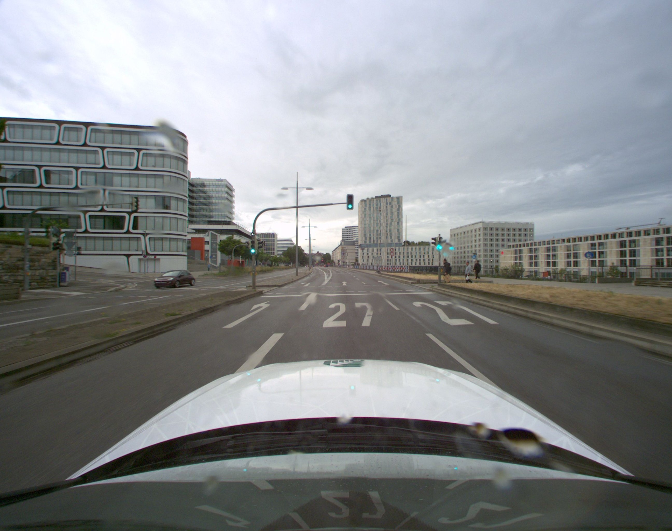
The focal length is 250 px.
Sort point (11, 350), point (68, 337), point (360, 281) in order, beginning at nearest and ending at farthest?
point (11, 350) < point (68, 337) < point (360, 281)

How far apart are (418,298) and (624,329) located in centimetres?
653

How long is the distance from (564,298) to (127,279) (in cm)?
3772

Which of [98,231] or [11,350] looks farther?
[98,231]

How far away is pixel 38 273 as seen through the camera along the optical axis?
1718 cm

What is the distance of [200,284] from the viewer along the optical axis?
85.6ft

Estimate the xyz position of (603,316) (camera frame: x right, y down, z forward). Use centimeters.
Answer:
(568, 113, 544)

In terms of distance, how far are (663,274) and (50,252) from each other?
157 feet

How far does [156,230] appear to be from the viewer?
42.5 metres

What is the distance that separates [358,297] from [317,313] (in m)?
4.10

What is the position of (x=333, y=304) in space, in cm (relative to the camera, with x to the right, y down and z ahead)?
(-28, 156, 980)

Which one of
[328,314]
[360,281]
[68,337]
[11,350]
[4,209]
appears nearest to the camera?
[11,350]

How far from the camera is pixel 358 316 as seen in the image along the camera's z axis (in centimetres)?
730

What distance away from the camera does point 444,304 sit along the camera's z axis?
9048 mm

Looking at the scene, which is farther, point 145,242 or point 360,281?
point 145,242

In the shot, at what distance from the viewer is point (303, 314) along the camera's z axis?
7.74 meters

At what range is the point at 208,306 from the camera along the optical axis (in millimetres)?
8839

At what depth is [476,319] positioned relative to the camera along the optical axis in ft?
21.9

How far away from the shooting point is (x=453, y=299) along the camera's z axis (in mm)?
10466

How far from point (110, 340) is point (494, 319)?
28.8 ft

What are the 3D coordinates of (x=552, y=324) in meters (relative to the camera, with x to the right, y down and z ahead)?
(5.10, 1.44, 6.07)

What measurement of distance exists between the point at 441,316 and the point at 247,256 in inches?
1991

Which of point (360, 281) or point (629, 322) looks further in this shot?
point (360, 281)
